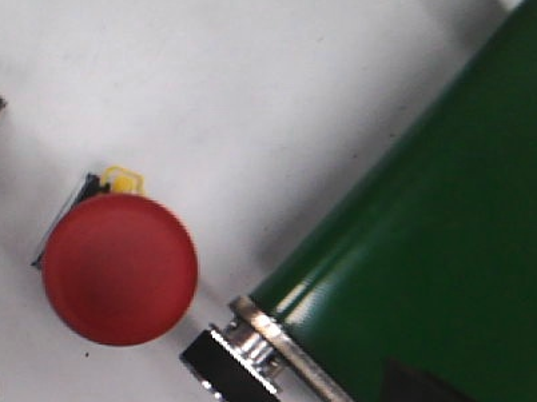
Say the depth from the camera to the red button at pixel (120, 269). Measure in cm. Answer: The red button at pixel (120, 269) sits about 15.9 centimetres away.
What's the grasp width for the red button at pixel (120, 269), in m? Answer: About 0.038 metres.
